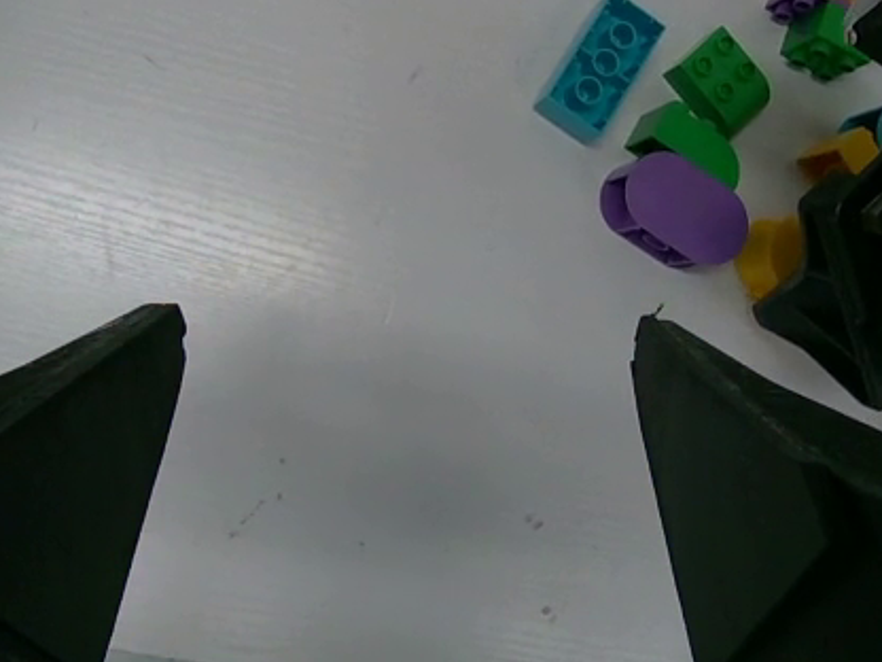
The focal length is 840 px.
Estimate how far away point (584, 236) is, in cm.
39.5
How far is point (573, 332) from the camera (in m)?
0.390
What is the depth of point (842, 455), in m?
0.083
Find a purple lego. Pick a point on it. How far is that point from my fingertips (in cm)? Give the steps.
Where the fingertips would meet: at (402, 330), depth ≈ 14.9 cm
Purple lego: at (660, 202), depth ≈ 37.1 cm
Forward = object depth − fingertip depth = 37.1 − 14.9 = 22.2 cm
Right of the fingertips ≈ 10.6 cm
Down from the fingertips ≈ -3.2 cm
Total distance = √(forward² + right² + down²) = √(22.2² + 10.6² + (-3.2)²) = 24.8 cm
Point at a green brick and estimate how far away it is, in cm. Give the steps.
Pixel: (717, 79)
Edge pixels: (693, 52), (752, 119)
Apparent span = √((752 − 693)² + (119 − 52)²) = 89 px
Actual span ≈ 4.4 cm
Distance from the camera = focal length × actual span / apparent span = 840 × 4.4 / 89 = 41.5 cm
